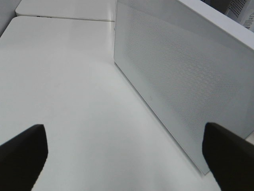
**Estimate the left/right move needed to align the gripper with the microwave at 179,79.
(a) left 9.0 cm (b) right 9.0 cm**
(b)

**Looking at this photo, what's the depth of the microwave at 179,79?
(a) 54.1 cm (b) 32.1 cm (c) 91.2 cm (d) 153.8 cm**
(b)

